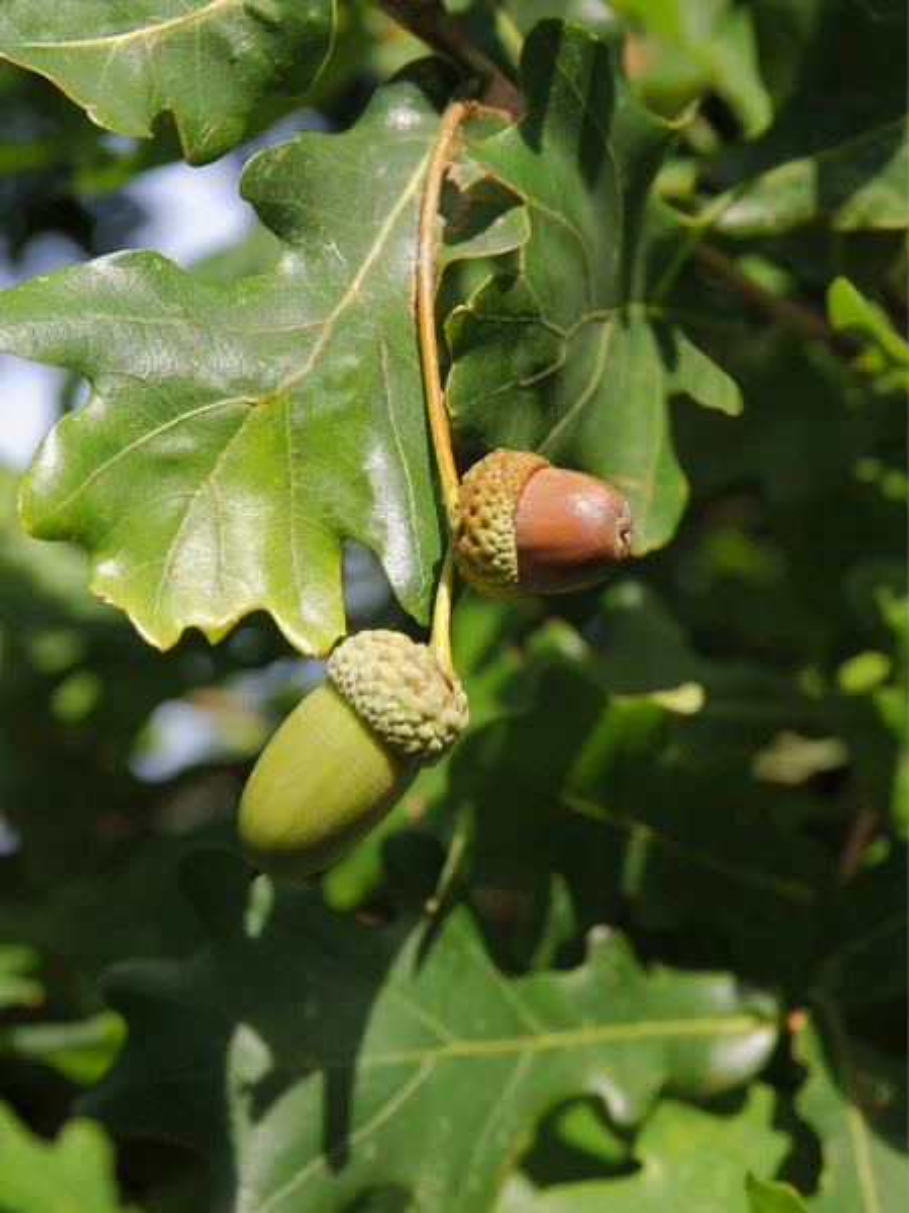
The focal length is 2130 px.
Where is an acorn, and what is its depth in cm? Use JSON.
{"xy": [348, 753], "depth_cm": 22.5}
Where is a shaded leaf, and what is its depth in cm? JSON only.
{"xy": [580, 290], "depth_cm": 26.1}
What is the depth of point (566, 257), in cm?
25.7
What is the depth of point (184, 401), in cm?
23.6
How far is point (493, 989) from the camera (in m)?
0.285
